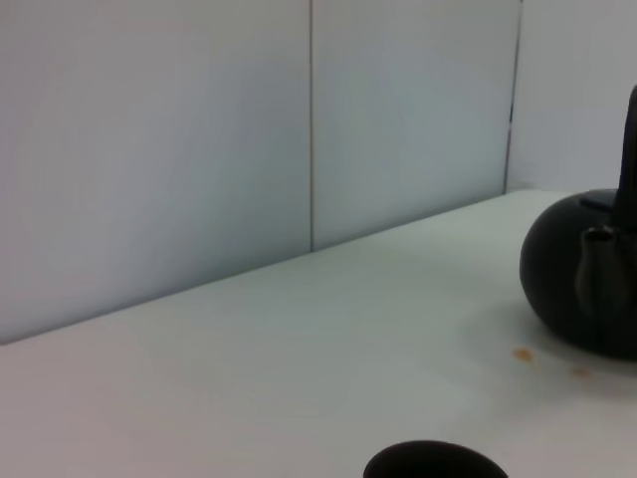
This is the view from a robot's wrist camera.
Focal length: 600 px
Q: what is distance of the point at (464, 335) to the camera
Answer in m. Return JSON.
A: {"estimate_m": 0.396}
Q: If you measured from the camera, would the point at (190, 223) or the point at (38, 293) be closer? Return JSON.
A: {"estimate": "point at (38, 293)"}
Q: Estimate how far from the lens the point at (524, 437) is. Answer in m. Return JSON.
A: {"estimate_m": 0.286}
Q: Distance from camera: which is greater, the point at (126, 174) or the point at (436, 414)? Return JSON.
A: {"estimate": "point at (126, 174)"}
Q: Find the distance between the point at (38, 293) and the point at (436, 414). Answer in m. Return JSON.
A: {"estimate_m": 0.271}
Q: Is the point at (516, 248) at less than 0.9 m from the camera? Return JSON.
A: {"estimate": true}
